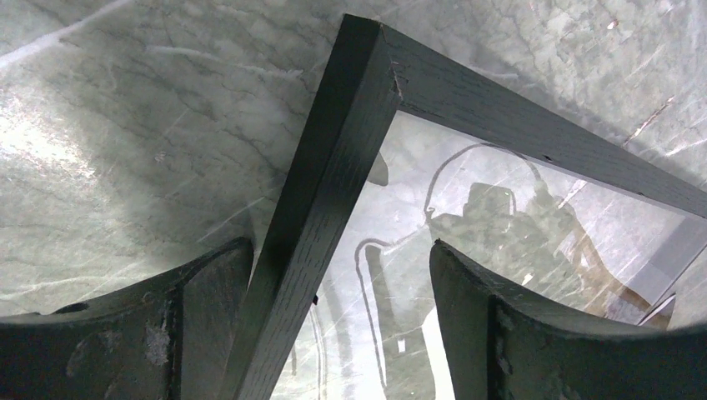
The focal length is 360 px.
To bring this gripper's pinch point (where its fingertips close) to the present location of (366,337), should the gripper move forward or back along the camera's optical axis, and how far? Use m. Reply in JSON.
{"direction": "forward", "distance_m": 0.076}

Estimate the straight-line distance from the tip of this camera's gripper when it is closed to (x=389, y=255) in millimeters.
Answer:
54

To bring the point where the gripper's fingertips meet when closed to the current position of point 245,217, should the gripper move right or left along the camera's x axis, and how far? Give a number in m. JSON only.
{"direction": "left", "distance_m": 0.037}

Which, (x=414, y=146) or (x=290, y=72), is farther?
(x=414, y=146)

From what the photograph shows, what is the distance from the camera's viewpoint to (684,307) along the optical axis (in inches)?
22.47

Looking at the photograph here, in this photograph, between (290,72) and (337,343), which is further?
(337,343)

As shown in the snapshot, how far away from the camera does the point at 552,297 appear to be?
0.32m

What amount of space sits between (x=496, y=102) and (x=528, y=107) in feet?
0.09

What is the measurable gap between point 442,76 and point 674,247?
0.43 m

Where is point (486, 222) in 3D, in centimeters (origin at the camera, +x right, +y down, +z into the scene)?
(8.1, 1.2, 21.8)

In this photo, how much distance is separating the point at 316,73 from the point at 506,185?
135mm

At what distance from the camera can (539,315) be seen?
73mm

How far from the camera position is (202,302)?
10.2 centimetres

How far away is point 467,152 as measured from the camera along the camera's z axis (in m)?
0.18

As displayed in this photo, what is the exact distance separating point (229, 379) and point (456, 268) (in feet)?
0.38

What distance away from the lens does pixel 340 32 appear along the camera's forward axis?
0.392 ft

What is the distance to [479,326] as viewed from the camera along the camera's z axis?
9.0 centimetres

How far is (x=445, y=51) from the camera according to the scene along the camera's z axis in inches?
5.74

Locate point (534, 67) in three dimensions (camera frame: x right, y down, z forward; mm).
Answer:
(87, -65, 171)

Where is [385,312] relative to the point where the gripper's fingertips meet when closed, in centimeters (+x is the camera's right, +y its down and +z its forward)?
(2.6, 5.0, 7.2)

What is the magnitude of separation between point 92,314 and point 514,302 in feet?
0.29

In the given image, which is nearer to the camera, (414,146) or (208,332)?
(208,332)

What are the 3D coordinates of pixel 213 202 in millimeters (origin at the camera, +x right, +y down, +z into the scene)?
(-53, 0, 136)

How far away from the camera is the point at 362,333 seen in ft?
0.73

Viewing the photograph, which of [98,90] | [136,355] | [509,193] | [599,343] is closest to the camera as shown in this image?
[599,343]

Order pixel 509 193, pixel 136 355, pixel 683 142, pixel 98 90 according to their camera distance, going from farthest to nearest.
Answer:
1. pixel 683 142
2. pixel 509 193
3. pixel 98 90
4. pixel 136 355

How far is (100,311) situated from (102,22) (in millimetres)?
77
